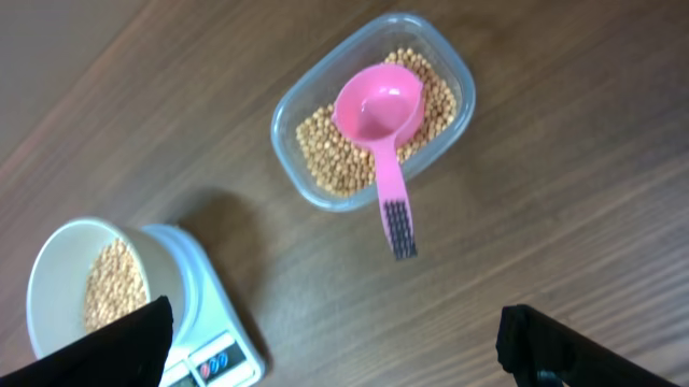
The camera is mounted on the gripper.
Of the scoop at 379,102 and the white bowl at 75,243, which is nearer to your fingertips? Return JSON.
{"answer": "scoop"}

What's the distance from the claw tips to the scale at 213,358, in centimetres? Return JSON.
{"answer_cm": 34.2}

